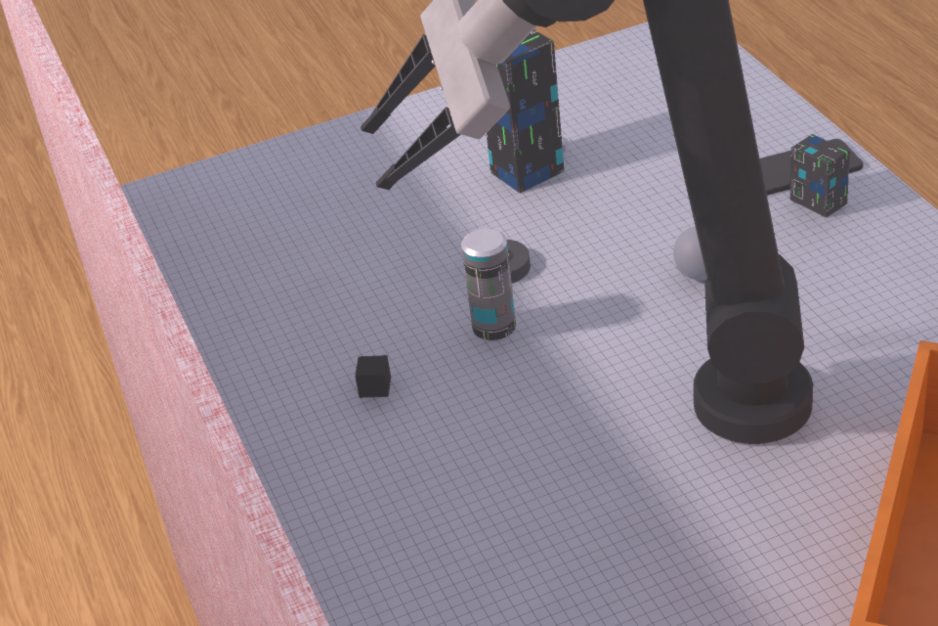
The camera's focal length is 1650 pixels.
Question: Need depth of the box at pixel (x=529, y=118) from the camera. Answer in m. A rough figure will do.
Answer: 2.2 m

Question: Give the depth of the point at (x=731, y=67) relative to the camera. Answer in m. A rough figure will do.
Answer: 1.5 m

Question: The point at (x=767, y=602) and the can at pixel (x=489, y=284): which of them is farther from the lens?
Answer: the can at pixel (x=489, y=284)

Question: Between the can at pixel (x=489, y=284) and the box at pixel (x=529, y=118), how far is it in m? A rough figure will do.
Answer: 0.3 m

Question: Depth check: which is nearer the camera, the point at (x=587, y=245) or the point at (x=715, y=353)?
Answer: the point at (x=715, y=353)

